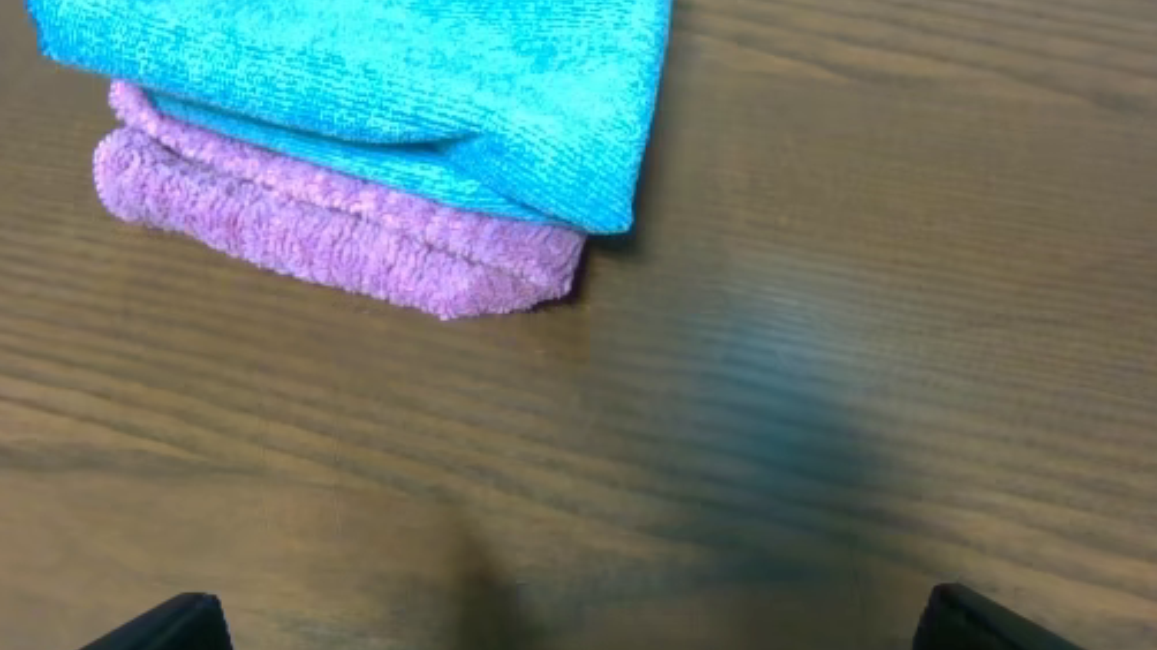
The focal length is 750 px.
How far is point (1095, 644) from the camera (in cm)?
17.4
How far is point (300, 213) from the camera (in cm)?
21.6
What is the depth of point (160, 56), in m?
0.18
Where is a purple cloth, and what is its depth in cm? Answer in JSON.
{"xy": [319, 224], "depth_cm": 21.5}
